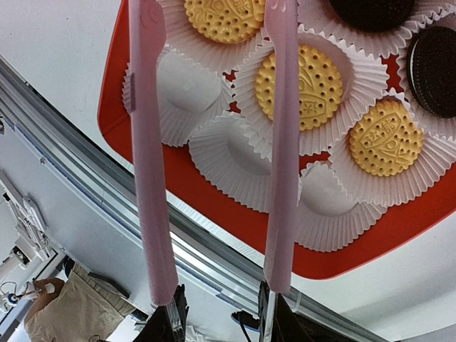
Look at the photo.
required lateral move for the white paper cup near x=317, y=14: Right
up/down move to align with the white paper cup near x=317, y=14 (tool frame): Up by 0.113 m
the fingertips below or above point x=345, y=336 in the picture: Above
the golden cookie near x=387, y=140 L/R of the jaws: Right
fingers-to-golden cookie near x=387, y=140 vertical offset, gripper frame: Up by 0.051 m
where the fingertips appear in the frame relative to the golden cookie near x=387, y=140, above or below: Below
